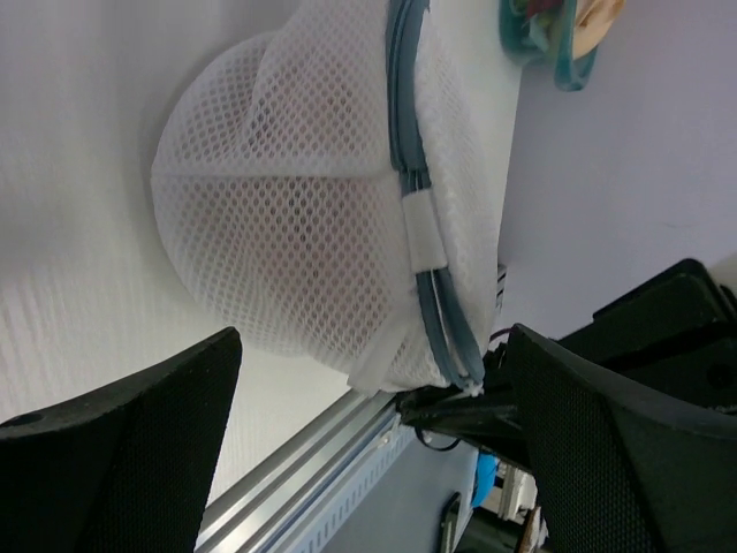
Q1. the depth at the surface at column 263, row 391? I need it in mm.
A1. 285mm

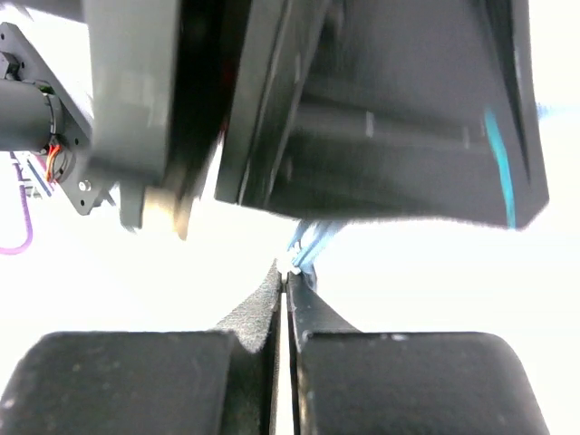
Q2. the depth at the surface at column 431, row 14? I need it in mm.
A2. 64mm

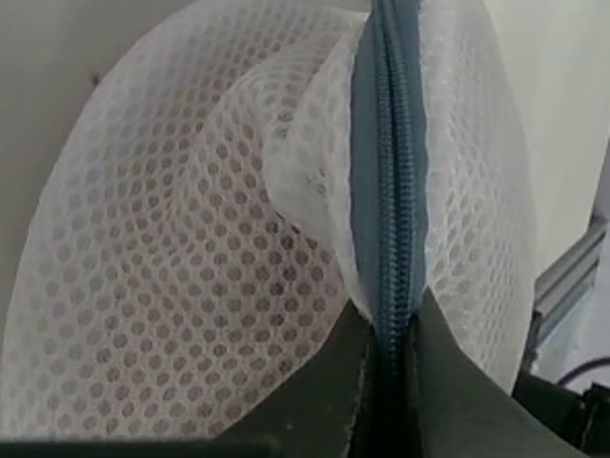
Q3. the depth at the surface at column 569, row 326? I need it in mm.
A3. 763mm

